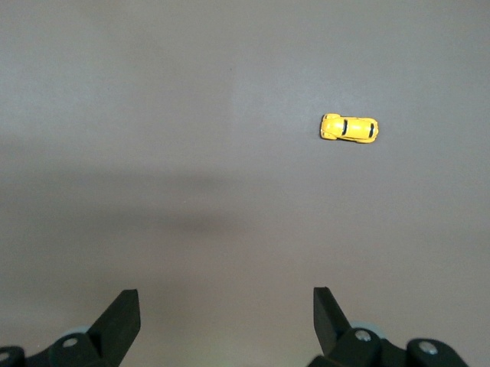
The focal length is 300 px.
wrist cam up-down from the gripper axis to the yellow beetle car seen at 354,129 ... Up by 0.115 metres.
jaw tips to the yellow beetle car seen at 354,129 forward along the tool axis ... 0.372 metres.
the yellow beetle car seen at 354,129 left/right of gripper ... Right.
